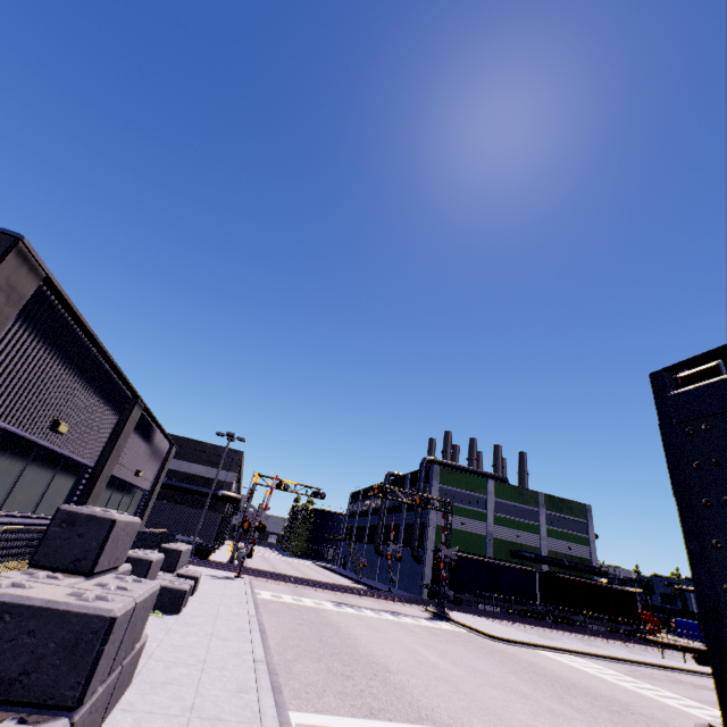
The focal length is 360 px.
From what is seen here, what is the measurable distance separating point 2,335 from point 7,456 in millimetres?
2927

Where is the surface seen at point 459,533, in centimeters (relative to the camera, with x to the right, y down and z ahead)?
(1183, 2094, 4481)

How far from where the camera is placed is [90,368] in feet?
31.0

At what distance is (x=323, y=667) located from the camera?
11297 millimetres

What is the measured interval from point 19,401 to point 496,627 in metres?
32.8

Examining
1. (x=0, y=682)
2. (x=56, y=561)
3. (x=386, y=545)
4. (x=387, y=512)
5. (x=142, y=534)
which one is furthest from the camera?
(x=387, y=512)

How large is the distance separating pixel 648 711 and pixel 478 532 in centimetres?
3316

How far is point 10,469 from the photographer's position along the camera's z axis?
7785mm

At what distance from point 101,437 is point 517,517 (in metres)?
49.9

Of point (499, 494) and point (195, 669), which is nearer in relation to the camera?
point (195, 669)

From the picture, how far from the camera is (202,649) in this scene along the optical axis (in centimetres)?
988

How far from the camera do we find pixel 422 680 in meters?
11.9

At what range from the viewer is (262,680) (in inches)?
333

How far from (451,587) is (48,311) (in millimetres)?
41107

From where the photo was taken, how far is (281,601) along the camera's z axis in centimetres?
2184

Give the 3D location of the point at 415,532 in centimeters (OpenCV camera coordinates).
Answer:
(627, 2046, 4409)

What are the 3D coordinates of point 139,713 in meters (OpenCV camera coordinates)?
(-3.77, 5.88, 6.10)

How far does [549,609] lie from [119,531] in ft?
155

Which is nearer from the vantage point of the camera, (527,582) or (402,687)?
(402,687)

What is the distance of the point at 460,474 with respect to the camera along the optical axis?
1891 inches

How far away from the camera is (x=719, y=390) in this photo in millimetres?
1214

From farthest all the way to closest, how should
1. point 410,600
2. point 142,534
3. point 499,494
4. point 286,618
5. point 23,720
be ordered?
point 499,494 → point 410,600 → point 286,618 → point 142,534 → point 23,720
